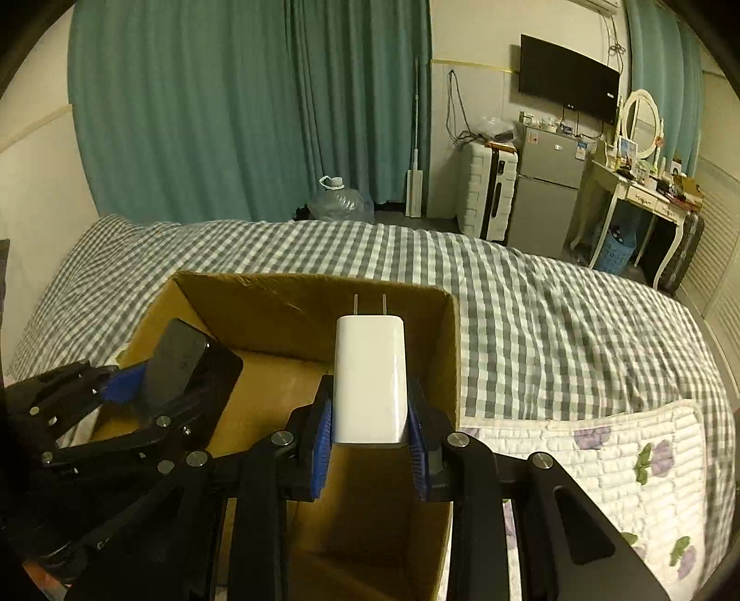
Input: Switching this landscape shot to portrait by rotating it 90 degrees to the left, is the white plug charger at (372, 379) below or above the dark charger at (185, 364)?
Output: above
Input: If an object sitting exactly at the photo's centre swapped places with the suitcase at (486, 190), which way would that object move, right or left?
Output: right
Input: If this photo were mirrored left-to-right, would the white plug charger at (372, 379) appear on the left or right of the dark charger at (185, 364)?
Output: left
